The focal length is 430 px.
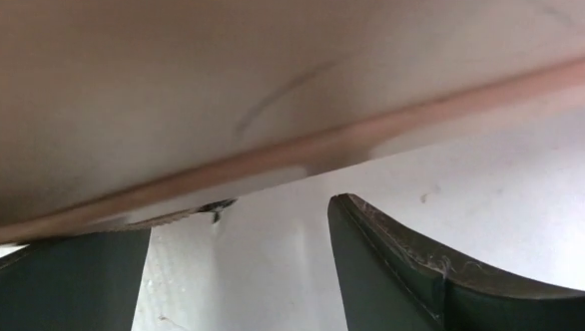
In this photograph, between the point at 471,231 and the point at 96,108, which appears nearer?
the point at 96,108

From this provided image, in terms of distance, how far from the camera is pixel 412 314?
81 millimetres

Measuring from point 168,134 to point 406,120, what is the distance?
0.046 meters

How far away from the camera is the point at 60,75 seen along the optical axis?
5.9 cm

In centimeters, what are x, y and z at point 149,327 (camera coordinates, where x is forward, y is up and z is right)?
(19.6, -7.5, -6.6)

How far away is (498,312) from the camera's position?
0.181ft

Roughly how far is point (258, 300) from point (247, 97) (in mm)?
148

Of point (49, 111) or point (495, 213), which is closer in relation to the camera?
point (49, 111)

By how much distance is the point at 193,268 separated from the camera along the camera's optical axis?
202mm

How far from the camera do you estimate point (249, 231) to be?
8.17 inches

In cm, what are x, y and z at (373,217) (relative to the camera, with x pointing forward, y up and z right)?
(12.3, -1.4, 2.2)

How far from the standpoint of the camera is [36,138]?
0.067 metres

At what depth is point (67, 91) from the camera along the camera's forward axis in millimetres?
62

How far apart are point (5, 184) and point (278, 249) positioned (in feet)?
0.477

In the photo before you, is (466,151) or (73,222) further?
(466,151)

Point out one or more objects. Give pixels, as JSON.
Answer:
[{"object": "shell", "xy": [226, 34]}]

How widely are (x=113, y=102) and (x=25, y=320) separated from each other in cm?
3.6

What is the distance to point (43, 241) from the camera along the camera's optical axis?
87mm
